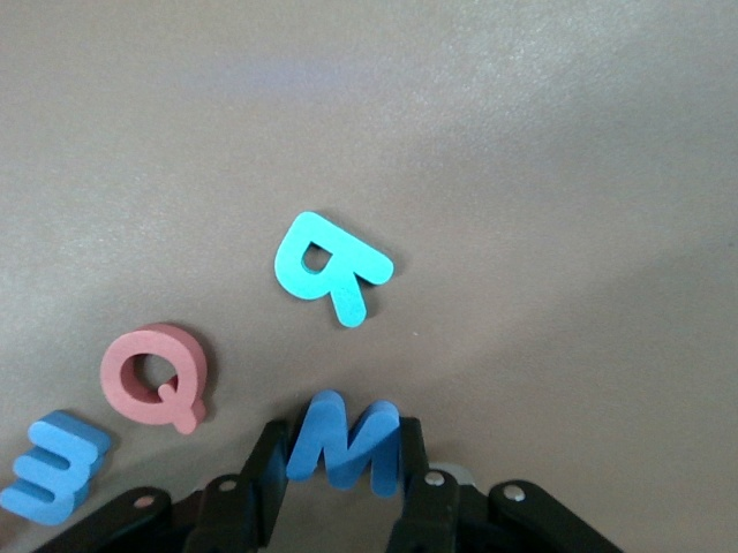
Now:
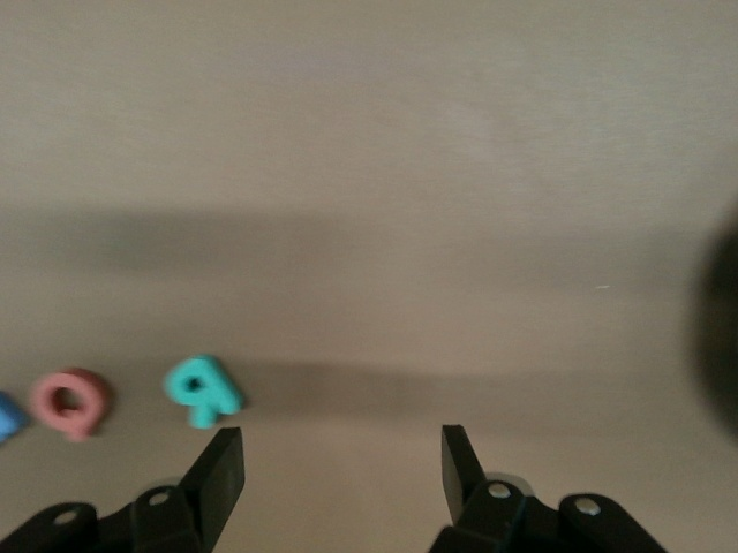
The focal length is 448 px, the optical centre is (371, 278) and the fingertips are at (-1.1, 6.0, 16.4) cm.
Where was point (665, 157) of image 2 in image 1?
out of view
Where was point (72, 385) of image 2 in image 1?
[155, 347]
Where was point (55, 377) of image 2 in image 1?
[129, 340]
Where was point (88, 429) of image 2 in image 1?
[195, 407]
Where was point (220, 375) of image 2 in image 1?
[346, 229]
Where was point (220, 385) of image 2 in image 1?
[355, 239]
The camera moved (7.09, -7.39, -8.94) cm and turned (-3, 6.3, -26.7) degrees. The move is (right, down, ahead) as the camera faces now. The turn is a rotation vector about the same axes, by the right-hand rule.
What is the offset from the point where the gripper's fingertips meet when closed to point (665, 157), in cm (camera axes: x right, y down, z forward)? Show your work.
Same point in image 1: out of view, so can't triangulate
Estimated depth ~ 21.0 cm
Right of the camera ~ 14.0 cm
Down from the camera ~ -5.8 cm
Offset = (right, down, depth) - fingertips = (14.0, -5.8, 21.0) - (-1.1, 6.0, 16.4) = (15.1, -11.8, 4.6) cm
Would closing now pinch that exact spot? no
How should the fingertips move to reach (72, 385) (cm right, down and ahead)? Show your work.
Same point in image 1: (155, 347)
Lens distortion: small
Corrected for the turn = (155, 347) rotated by (3, -6.3, 26.7) degrees = (89, 205)
Parallax in y = 205 - 385 = -180 px
Pixels from centre = 205 - 278 = -73 px
Depth = (focal length * move down - pixels from centre * move ahead) / parallax = (448 * (-7.39) - (-73) * (-8.94)) / (-180) = (-3310.72 - 652.62) / (-180) = -3963.34 / (-180) = 22.0 cm
Right of the camera ~ -14.9 cm
Down from the camera ~ 5.3 cm
Offset = (right, down, depth) - fingertips = (-14.9, 5.3, 22.0) - (-1.1, 6.0, 16.4) = (-13.8, -0.7, 5.6) cm
Would closing now pinch that exact spot? no
